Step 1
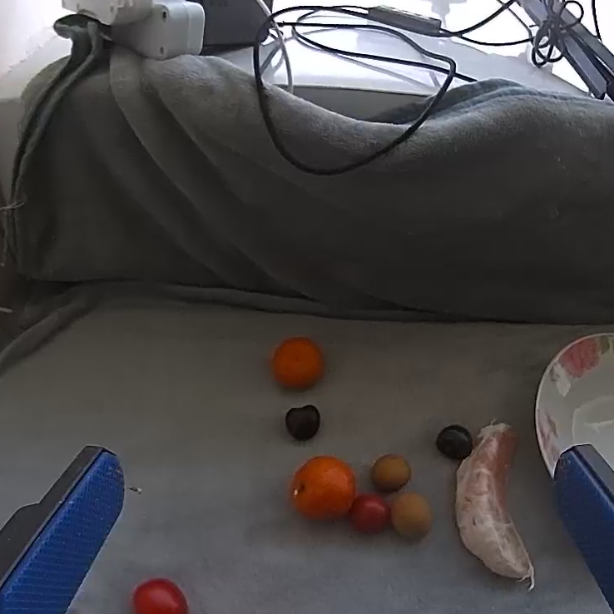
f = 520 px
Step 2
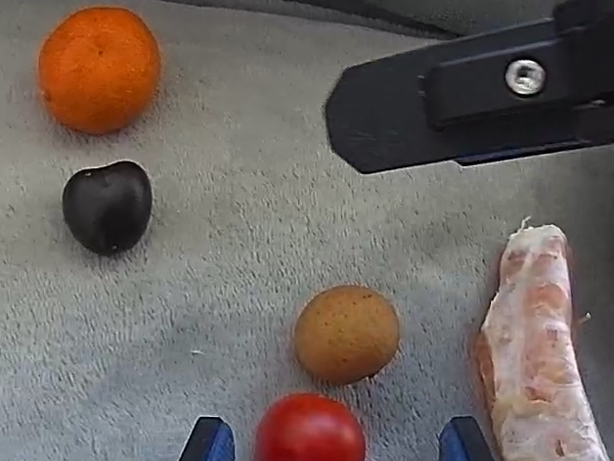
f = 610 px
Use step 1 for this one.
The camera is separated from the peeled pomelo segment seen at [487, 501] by 0.296 metres.
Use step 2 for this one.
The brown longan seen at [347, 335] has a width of 0.027 metres.
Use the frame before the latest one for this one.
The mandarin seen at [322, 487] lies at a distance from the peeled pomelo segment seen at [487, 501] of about 0.103 metres.
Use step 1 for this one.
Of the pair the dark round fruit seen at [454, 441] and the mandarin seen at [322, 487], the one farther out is the dark round fruit.
